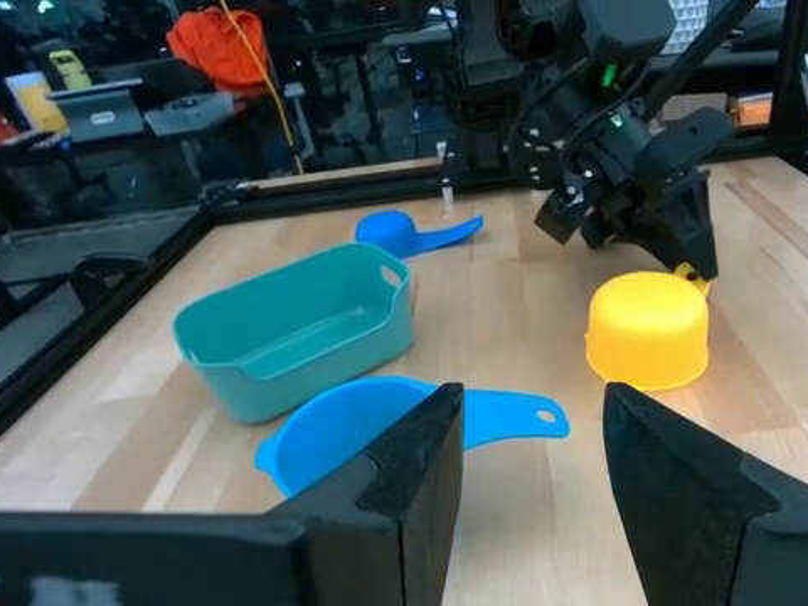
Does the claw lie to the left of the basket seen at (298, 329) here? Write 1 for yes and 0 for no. 0
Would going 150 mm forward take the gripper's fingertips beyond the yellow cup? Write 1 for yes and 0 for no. 0
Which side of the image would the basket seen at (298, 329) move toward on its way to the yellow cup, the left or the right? right
